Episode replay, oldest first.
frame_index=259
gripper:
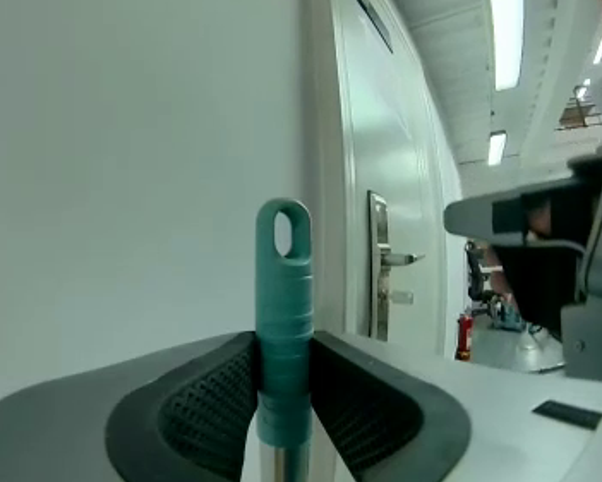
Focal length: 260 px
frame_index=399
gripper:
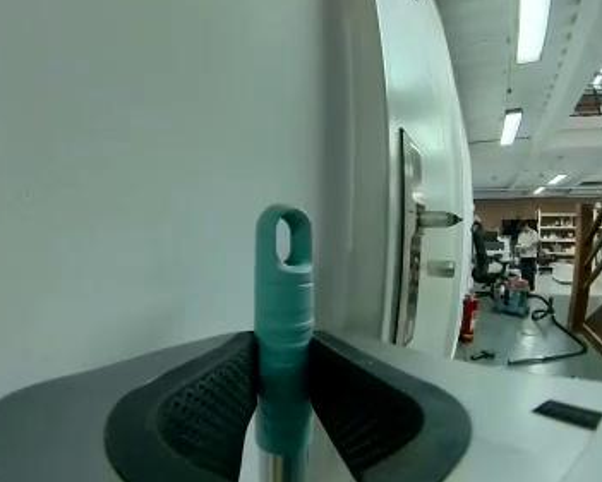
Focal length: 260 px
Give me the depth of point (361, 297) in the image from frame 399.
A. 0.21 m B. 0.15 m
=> A.
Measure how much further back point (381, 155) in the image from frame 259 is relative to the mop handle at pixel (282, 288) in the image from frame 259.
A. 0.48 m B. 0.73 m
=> A.
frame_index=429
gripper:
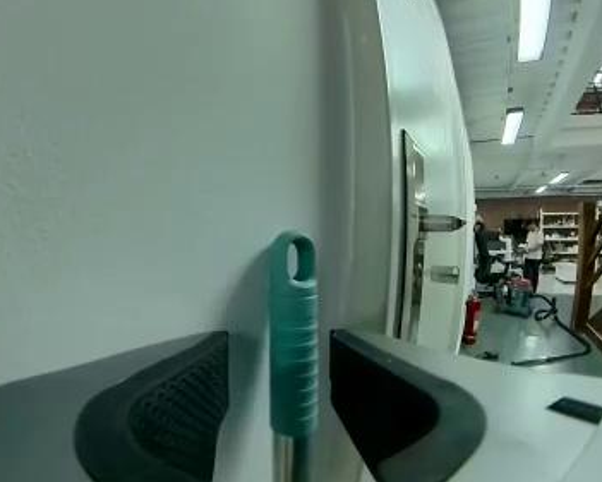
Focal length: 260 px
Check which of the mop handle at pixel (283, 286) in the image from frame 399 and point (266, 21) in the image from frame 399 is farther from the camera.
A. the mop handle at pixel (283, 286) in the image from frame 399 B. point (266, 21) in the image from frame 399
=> B.
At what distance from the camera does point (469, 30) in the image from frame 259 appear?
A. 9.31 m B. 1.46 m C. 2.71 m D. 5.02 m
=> B.
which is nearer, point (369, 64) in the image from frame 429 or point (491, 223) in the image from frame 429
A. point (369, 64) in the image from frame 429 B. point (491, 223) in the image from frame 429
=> A.
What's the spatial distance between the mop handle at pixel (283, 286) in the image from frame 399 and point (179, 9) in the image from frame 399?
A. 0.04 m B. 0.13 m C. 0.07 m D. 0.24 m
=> B.
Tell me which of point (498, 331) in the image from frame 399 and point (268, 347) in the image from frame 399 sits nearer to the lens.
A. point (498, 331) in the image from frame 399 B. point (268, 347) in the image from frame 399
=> B.
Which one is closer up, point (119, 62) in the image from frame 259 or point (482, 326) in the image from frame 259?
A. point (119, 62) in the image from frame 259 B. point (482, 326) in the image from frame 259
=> A.
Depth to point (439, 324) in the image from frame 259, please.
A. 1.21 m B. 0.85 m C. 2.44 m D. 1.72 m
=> A.
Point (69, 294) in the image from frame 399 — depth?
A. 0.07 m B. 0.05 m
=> A.
